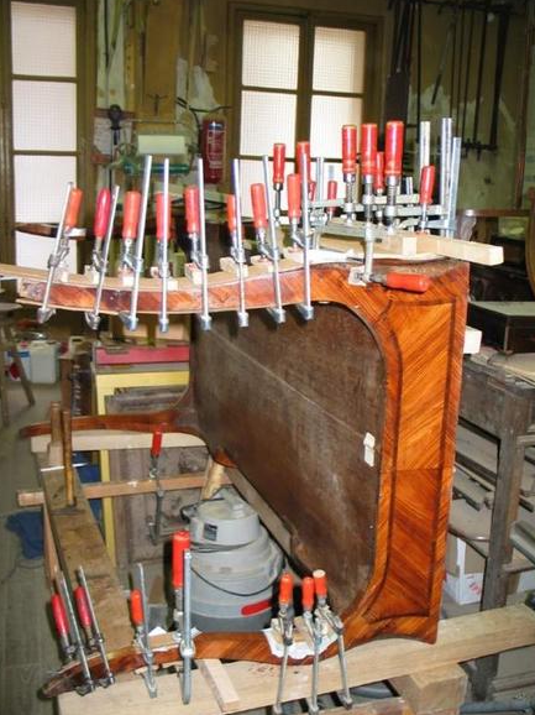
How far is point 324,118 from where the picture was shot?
6.24m

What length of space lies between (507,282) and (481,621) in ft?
11.0

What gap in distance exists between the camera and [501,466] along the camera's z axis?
1.94 metres

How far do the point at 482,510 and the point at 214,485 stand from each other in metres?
0.83

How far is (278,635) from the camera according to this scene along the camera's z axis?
1203 mm

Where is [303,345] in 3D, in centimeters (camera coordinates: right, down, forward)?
(7, -2, 144)

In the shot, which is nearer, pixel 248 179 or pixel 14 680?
pixel 14 680

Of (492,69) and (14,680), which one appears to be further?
(492,69)

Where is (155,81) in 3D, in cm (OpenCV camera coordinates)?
(-81, -198, 510)

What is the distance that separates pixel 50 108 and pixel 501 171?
401 cm

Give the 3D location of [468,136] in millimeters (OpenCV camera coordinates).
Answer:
(1833, -2007, 6460)

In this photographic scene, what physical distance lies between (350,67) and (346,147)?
5.33 m

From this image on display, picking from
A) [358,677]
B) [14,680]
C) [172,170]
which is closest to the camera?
[358,677]

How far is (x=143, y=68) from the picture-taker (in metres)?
5.14

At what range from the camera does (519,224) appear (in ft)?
17.5

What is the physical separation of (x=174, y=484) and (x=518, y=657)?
3.92ft

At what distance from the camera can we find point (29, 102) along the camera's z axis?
5.60m

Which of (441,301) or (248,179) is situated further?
(248,179)

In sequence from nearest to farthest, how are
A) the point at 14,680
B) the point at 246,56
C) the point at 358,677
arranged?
1. the point at 358,677
2. the point at 14,680
3. the point at 246,56

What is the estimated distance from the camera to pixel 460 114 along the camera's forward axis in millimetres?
6355

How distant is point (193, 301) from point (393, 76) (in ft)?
18.3

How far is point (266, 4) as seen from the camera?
18.7ft

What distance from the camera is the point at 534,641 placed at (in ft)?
4.54
